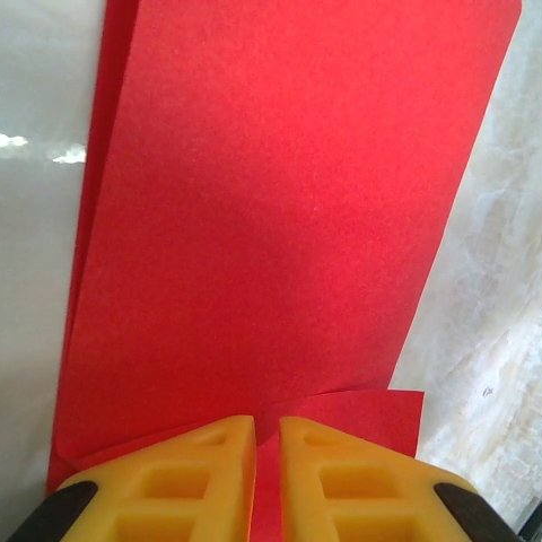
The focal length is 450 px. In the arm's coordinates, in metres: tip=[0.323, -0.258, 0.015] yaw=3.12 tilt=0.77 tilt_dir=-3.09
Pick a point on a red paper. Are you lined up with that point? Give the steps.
Red paper: at (293, 138)
Spot straight below the gripper: (258, 431)
Gap right in the image ≈ 0.010 m
Gap up in the image ≈ 0.059 m
Image right, in the arm's axes = (cos(yaw), sin(yaw)) = (cos(3.12), sin(3.12)) = (-1.000, 0.022)
Image up, in the arm's axes = (-sin(yaw), cos(yaw)) = (-0.022, -1.000)
Move = gap right × image right + gap up × image up = 0.010 × (-1.000, 0.022) + 0.059 × (-0.022, -1.000) = (-0.011, -0.059) m
New position = tip + move = (0.323, -0.258) + (-0.011, -0.059) = (0.312, -0.317) m
Length of the move = √((-0.011)² + (-0.059)²) = 0.060 m
Lined up (within 0.02 m)? 0.060 ≥ 0.02, so no
